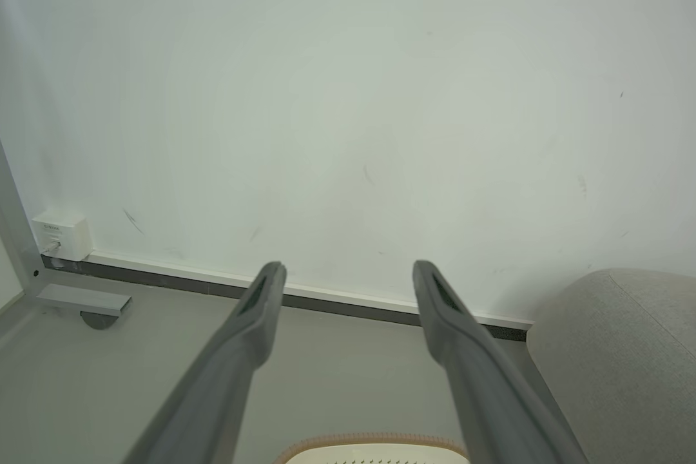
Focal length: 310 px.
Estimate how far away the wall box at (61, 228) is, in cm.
67.9
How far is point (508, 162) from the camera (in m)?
0.596
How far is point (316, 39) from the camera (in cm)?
49.8
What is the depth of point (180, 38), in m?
0.498
